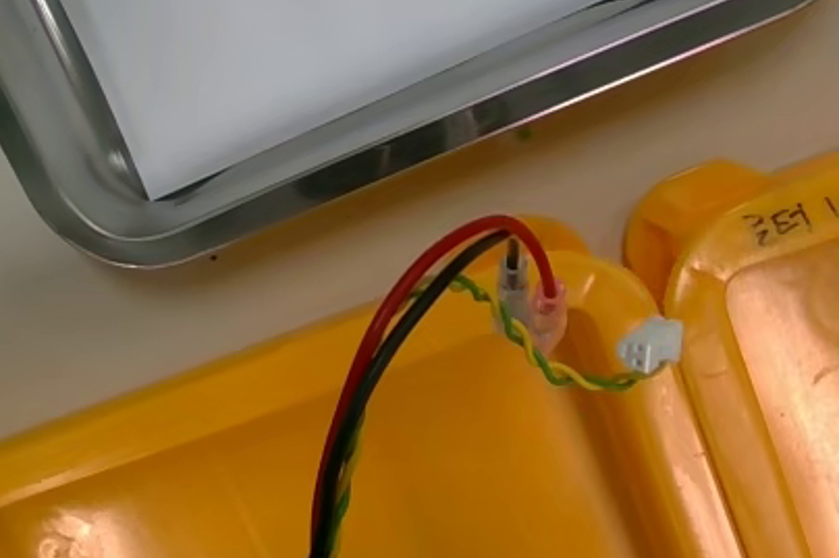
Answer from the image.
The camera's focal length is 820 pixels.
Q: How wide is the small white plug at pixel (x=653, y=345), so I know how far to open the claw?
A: Roughly 0.4 in.
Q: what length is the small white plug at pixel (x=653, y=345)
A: Roughly 0.6 in.
